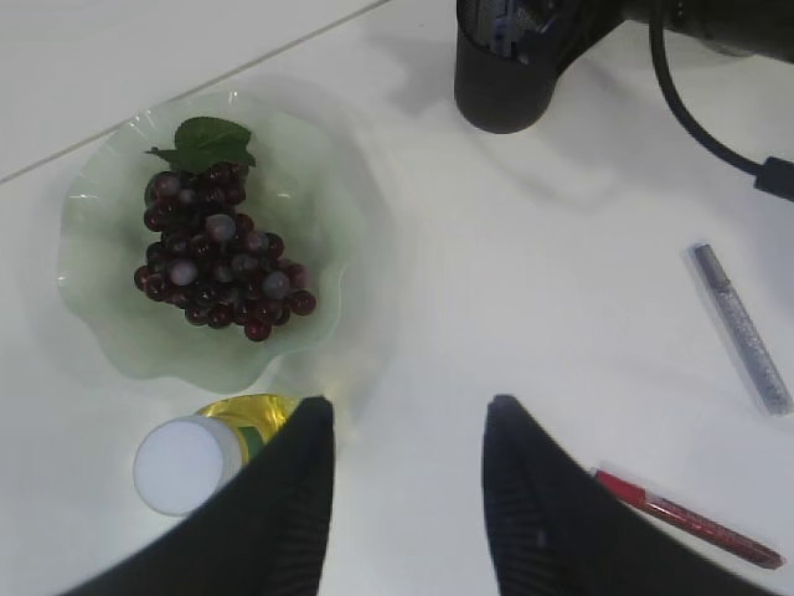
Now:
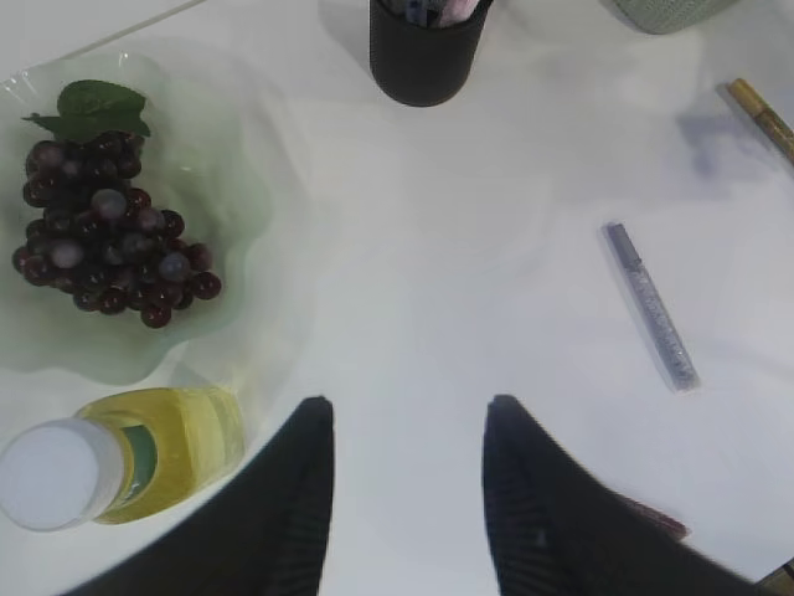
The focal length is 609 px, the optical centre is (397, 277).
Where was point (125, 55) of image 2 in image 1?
[235, 93]
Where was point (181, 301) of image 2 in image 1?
[281, 316]
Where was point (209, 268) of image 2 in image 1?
[305, 287]
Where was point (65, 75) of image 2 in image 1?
[182, 112]
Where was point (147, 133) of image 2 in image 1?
[252, 163]
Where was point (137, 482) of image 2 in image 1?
hidden
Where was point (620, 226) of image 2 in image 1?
[708, 247]
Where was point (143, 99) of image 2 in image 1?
[248, 133]
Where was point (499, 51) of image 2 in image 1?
[580, 77]
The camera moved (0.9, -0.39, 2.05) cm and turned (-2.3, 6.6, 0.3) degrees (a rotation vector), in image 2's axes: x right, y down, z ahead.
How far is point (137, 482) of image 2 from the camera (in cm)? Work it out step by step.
Match in image 1: hidden, so can't triangulate
Depth ≈ 26.0 cm
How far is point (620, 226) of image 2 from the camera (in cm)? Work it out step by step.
Match in image 1: (708, 247)
Lens distortion: small
With the camera's turn undone = (708, 247) rotated by (2.3, -6.6, -0.3) degrees = (625, 223)
Parallax in x = 625 − 620 = 5 px, too small to triangulate
Depth ≈ 46.3 cm
